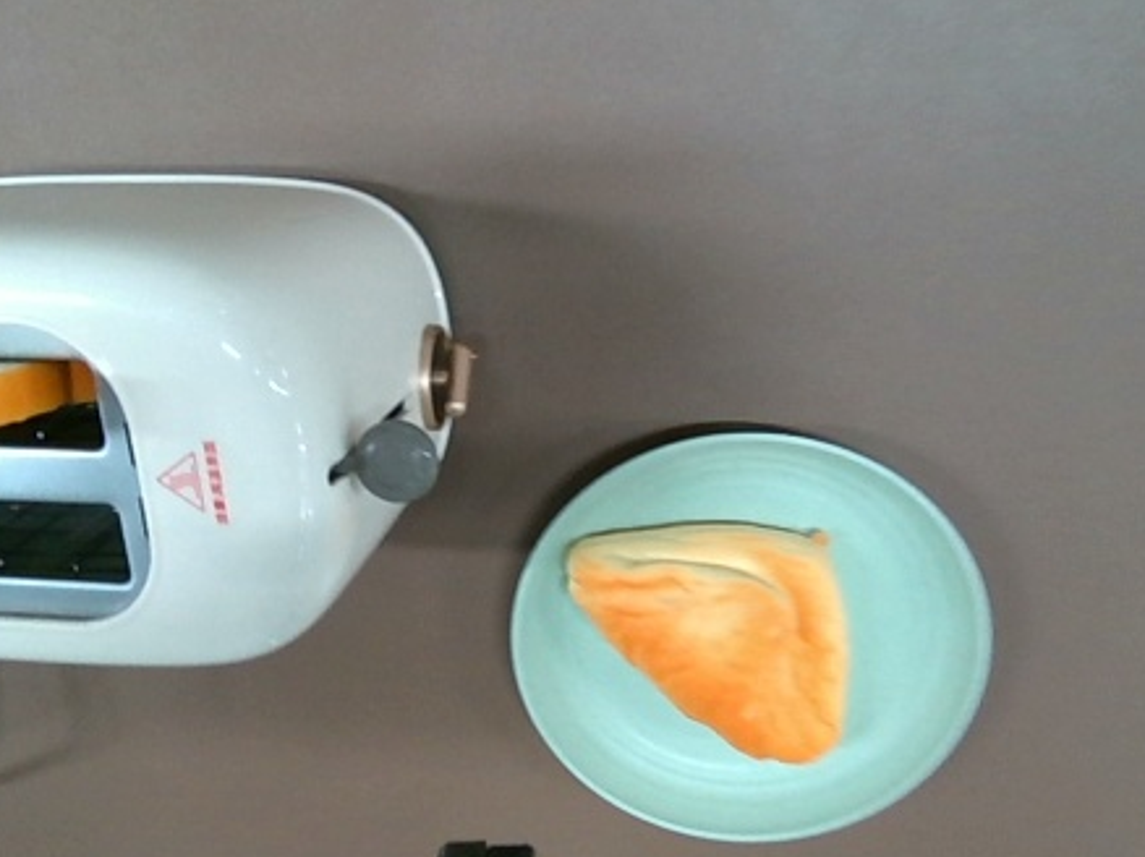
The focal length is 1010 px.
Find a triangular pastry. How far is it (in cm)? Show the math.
Location: (725, 612)
Edges: (613, 642), (848, 642)
Span in the image = 848 - 613 = 235 px
Actual span ≈ 9.8 cm
Depth = focal length * actual span / span in the image = 1010 * 9.8 / 235 = 42.1 cm
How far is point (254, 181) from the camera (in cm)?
38.4
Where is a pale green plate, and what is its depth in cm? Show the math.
Location: (918, 607)
Edges: (513, 636), (989, 636)
Span in the image = 989 - 513 = 476 px
Actual span ≈ 20.2 cm
Depth = focal length * actual span / span in the image = 1010 * 20.2 / 476 = 42.9 cm
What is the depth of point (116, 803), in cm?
54.0
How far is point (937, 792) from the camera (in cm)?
47.4
